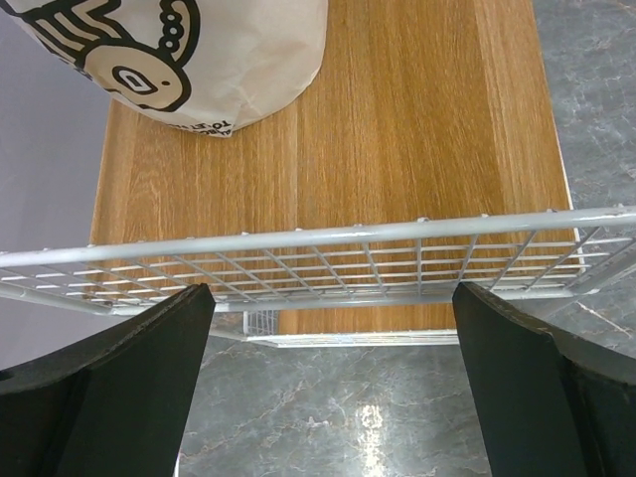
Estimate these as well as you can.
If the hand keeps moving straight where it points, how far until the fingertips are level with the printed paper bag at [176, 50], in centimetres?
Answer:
5.0
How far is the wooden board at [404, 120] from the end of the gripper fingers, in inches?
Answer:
2.9
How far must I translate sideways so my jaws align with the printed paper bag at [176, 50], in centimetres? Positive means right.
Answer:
-4.8
